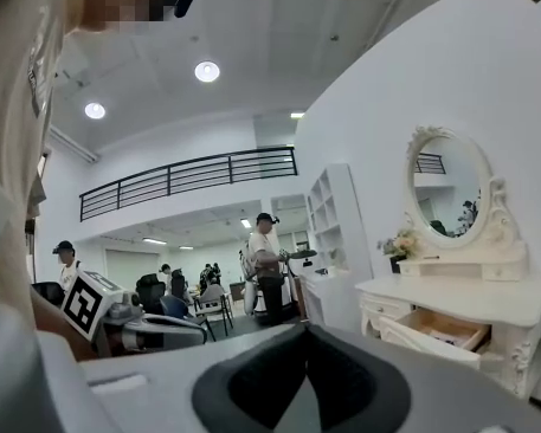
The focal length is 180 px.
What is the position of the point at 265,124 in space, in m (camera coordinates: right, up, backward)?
(-0.190, 2.534, -4.783)

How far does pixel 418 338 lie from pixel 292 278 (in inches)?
101.25

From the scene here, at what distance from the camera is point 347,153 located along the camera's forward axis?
1836 mm

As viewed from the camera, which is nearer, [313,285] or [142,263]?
[313,285]

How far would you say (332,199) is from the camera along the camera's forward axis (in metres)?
1.84

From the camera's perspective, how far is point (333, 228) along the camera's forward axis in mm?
1952

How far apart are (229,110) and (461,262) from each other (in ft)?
17.65

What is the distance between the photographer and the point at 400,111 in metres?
0.96

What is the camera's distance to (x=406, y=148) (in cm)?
97.0

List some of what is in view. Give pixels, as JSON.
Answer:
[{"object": "drawer", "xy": [438, 335]}]

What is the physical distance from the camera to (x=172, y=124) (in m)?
4.56

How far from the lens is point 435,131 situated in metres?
0.69

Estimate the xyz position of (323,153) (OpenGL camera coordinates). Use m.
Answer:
(0.764, 0.960, -2.529)

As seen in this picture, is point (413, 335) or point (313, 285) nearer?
point (413, 335)

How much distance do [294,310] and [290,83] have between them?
5.20m

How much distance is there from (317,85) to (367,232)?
440.8 centimetres

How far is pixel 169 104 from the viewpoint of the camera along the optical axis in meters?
4.19

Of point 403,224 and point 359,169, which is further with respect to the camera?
point 359,169
